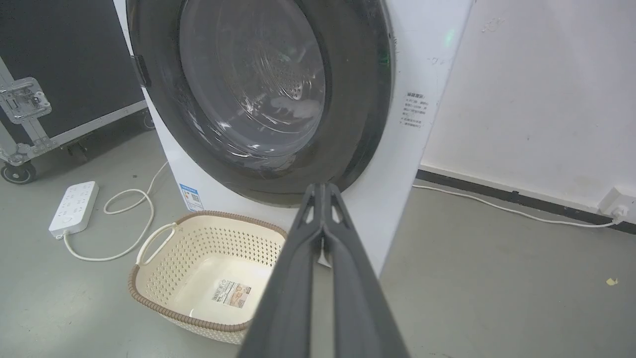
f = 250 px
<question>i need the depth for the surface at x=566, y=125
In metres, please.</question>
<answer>I'd estimate 0.689 m.</answer>
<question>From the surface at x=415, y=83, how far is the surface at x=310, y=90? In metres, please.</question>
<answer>roughly 0.172 m</answer>
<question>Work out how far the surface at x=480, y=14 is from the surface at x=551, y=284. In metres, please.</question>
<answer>I'd say 0.757 m.</answer>
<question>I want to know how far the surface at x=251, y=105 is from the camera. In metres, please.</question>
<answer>0.494 m from the camera.</answer>
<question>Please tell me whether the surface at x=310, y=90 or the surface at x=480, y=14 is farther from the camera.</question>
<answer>That's the surface at x=480, y=14.</answer>
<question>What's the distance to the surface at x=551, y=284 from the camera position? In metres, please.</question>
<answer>Depth: 0.629 m.</answer>
